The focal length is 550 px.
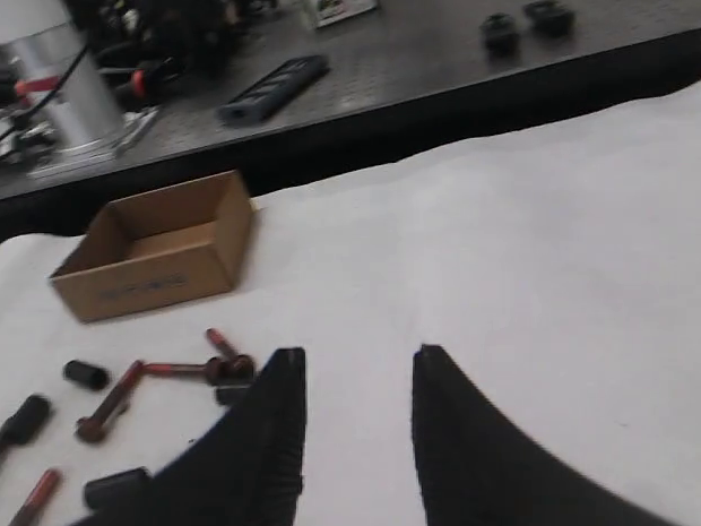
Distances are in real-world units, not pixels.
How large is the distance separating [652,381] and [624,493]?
0.077 meters

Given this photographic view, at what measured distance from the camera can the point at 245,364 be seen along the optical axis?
407 millimetres

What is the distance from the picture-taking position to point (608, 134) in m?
0.576

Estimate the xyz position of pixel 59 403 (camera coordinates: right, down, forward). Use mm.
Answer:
(-232, 111, 454)

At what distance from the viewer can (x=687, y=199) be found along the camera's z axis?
457mm

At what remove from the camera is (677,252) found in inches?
16.05

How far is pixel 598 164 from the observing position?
0.536 metres

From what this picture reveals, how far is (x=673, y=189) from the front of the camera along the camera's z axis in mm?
474

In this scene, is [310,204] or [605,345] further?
[310,204]

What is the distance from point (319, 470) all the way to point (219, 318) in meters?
0.187

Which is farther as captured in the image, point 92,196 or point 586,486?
point 92,196

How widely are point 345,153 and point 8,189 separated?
0.430 metres

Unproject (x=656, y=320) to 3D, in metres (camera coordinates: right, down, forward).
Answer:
(0.197, 0.037, 0.361)

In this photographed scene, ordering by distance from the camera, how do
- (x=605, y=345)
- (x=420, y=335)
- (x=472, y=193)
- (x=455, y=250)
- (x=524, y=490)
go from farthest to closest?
(x=472, y=193)
(x=455, y=250)
(x=420, y=335)
(x=605, y=345)
(x=524, y=490)

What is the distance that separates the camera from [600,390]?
13.00 inches

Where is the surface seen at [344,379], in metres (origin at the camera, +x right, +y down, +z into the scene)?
(-0.004, 0.081, 0.389)

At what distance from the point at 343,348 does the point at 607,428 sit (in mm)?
183

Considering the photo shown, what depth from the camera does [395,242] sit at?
51.8cm

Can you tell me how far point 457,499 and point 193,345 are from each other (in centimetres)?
38.7

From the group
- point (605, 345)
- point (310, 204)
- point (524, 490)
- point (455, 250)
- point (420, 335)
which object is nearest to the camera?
point (524, 490)

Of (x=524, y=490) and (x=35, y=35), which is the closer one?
(x=524, y=490)

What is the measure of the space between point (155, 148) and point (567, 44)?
0.491m

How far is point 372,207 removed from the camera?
57.8cm
